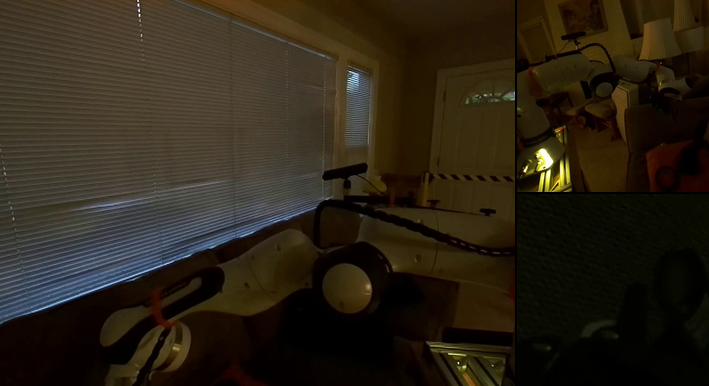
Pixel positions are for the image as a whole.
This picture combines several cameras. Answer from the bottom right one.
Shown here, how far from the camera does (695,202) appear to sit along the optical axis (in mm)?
211

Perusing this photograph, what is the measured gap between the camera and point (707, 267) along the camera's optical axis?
226 millimetres

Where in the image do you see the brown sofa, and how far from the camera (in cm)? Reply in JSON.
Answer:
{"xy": [540, 214], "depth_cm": 17.4}

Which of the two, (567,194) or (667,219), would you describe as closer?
(567,194)

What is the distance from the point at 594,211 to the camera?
0.183 m

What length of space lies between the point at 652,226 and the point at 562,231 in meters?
0.049

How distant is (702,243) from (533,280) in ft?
0.335

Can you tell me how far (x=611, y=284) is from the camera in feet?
0.619

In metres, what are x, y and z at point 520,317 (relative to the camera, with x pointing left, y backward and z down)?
(0.038, -0.169, 0.011)

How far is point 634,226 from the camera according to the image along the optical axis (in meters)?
0.192

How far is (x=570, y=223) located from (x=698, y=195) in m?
0.080

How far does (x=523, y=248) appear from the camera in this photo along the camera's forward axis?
0.171 metres

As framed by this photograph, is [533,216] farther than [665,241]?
No

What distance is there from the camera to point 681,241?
209 millimetres

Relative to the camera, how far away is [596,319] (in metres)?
0.186

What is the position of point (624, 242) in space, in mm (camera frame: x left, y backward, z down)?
(-6, -190, -24)

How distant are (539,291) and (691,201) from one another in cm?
9.8
